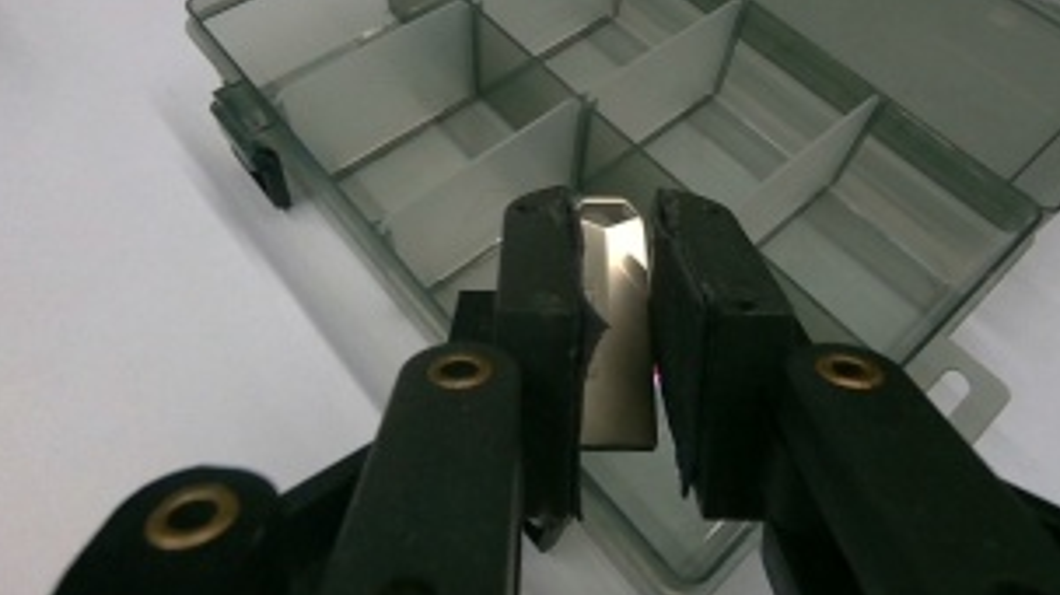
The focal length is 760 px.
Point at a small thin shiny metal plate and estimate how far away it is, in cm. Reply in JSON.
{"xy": [617, 418], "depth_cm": 8.6}
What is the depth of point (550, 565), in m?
0.17
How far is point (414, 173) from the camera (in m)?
0.23
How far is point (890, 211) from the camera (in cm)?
22.9
